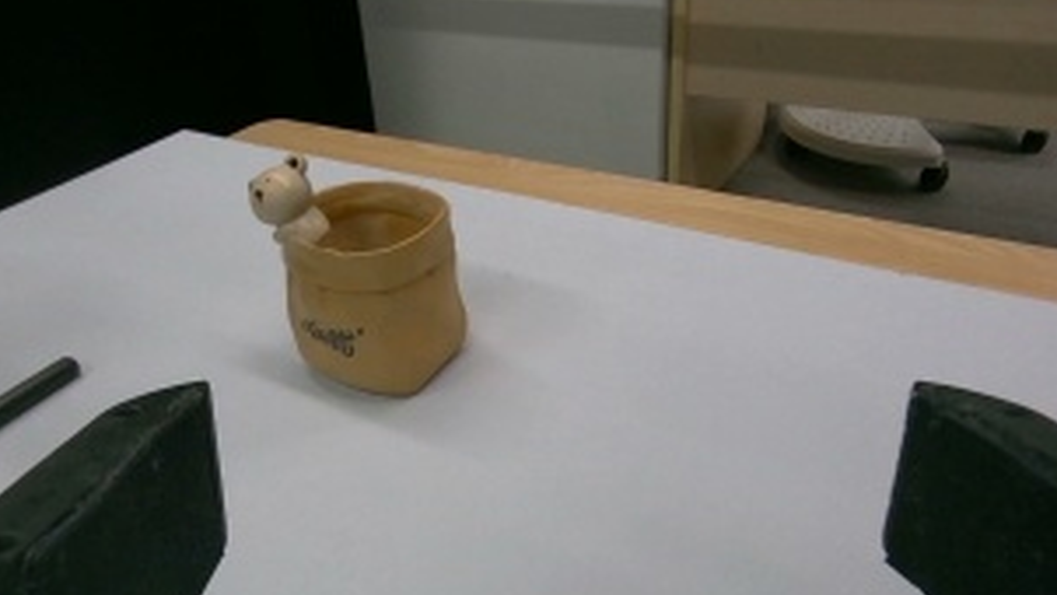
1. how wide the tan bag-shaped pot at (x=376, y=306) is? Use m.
0.076 m.
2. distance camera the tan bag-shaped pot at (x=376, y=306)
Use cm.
32.2 cm.
